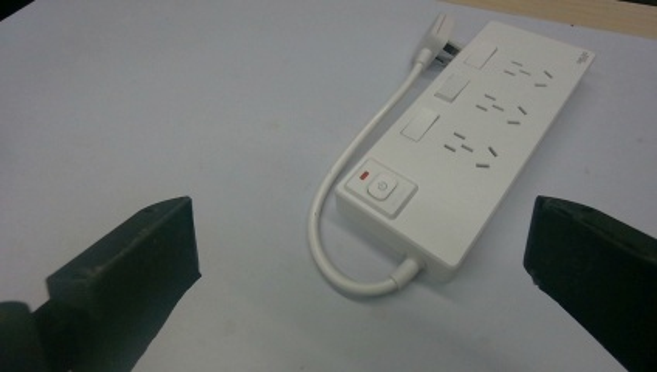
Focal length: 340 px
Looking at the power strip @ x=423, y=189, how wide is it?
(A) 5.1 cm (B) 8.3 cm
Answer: (B) 8.3 cm
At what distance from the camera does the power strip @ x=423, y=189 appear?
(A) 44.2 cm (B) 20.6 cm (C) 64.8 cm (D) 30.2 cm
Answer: (B) 20.6 cm
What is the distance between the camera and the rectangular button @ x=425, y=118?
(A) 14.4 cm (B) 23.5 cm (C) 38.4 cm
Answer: (B) 23.5 cm
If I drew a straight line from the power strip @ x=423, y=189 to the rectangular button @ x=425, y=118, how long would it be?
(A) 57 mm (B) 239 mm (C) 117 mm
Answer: (A) 57 mm
